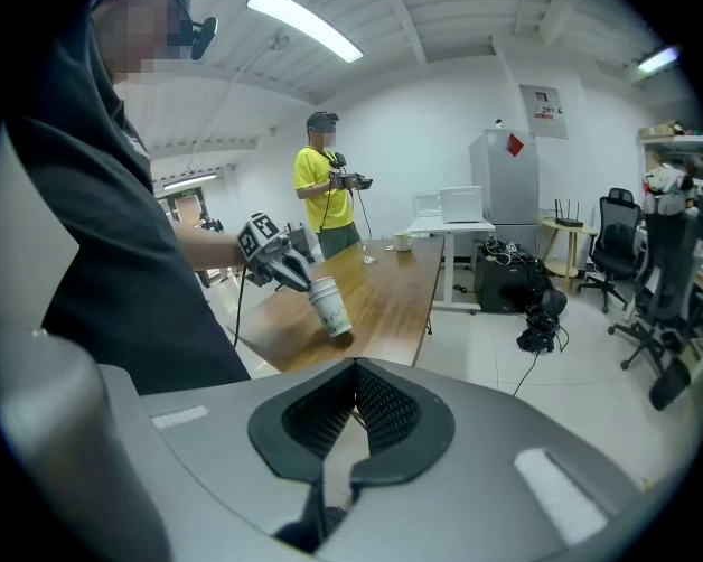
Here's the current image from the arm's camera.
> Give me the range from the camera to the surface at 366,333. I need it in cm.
Maybe 38.0 centimetres.
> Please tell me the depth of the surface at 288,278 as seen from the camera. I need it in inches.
Somewhere near 13.7 inches.
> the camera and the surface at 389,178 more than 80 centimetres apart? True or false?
true
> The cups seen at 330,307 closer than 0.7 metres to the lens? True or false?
true
